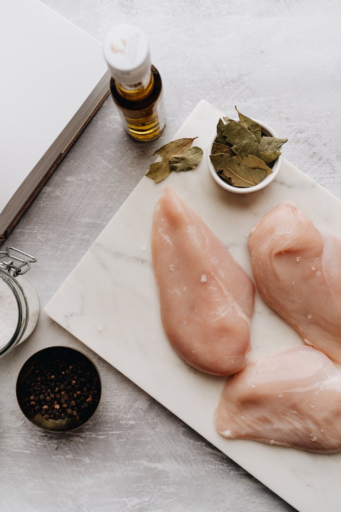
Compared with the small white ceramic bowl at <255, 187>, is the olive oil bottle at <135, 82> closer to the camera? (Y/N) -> Y
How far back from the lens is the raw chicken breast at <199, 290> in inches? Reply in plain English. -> It's 21.1 inches away.
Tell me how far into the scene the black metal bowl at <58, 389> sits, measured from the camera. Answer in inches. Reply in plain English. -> Roughly 21.5 inches from the viewpoint.
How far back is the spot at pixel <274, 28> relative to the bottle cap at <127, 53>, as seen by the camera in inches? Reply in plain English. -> The gap is 5.8 inches.
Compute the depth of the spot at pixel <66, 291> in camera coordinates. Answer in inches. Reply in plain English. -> Depth: 22.0 inches.
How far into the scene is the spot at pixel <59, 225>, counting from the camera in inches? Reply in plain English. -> About 23.0 inches from the camera.
